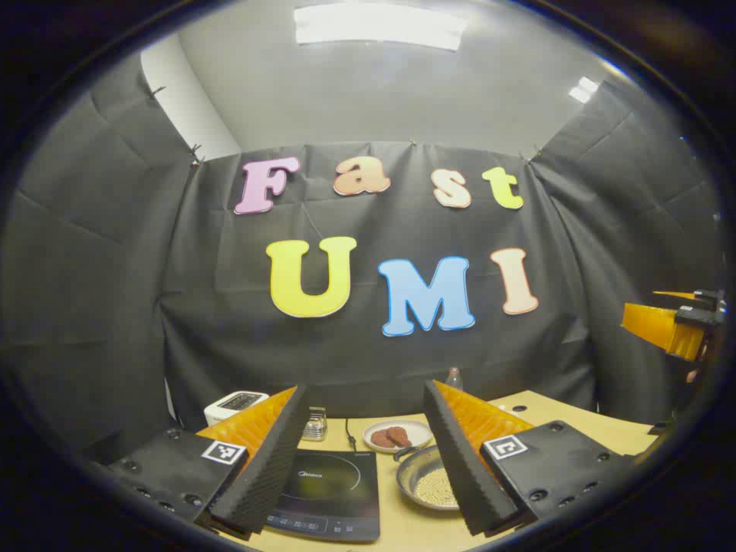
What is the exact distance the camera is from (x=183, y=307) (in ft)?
2.606

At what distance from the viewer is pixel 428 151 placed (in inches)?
43.73

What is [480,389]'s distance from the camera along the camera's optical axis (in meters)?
0.789

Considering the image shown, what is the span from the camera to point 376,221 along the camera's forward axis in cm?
97.2

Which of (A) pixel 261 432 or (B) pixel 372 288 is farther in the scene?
(B) pixel 372 288

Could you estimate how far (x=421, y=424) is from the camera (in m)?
0.640

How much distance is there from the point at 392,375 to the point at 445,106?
2.443 m

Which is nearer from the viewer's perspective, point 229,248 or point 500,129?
point 229,248

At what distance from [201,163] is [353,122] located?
60.03 inches

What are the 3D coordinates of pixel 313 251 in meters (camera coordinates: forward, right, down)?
(0.925, -0.211, -0.110)

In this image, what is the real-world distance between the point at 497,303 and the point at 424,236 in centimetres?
43.4

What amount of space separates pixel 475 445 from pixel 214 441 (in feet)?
0.338

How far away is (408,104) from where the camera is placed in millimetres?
1693

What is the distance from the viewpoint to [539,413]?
54.6 centimetres

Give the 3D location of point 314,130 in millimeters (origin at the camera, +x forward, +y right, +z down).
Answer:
(1962, -503, -1621)

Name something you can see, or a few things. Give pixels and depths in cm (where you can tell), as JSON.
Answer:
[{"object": "small rack", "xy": [317, 424], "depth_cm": 62.5}, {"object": "shallow metal pot", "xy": [431, 483]}, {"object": "black induction cooktop", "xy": [327, 491]}, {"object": "wooden table", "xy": [405, 525]}, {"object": "white toaster", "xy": [234, 405], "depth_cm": 52.8}]

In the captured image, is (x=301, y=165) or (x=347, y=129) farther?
(x=347, y=129)

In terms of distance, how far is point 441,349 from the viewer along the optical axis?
84.7cm
